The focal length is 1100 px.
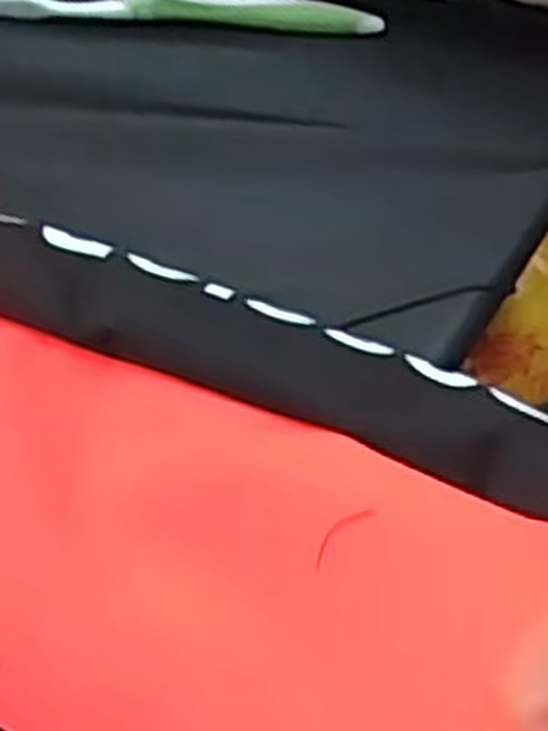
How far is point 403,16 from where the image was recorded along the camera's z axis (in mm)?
542

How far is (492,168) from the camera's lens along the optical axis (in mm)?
468

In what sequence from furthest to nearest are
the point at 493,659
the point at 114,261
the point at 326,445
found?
the point at 114,261
the point at 326,445
the point at 493,659

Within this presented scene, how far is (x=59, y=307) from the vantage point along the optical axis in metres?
0.350

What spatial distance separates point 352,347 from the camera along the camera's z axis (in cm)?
35.9

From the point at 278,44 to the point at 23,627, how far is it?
33.1 centimetres

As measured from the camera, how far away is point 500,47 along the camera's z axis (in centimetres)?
54.1

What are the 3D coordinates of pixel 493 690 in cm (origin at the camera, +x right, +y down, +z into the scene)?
(5.6, 8.2, 27.3)

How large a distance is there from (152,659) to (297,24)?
13.89 inches

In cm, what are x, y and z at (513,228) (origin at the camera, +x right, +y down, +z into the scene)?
(10.1, -5.7, 46.7)

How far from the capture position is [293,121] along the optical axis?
479mm

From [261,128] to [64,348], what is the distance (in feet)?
0.552

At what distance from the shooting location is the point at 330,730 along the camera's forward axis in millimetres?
273

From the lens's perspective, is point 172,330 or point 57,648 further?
point 172,330

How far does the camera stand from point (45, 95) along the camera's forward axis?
0.485 m

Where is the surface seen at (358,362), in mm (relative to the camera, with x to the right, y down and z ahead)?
(27, -1, 353)

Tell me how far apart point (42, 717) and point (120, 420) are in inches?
3.52

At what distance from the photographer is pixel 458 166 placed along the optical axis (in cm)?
46.7

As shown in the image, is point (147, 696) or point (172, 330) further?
point (172, 330)

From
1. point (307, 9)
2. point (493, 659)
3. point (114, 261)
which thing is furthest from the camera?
point (307, 9)

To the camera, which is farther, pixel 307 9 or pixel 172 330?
pixel 307 9

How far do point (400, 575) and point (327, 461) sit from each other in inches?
1.77

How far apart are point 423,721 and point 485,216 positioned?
0.828 feet
